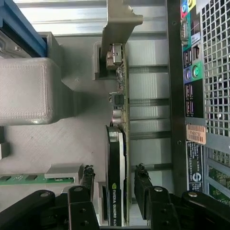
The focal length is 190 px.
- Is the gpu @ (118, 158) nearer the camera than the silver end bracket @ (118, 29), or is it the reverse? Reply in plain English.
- It looks like the silver end bracket is nearer.
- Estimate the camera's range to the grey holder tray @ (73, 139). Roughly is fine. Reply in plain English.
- It's 22 centimetres away.
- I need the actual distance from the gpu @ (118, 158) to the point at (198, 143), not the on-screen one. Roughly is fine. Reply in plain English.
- Best guess: 9 centimetres.
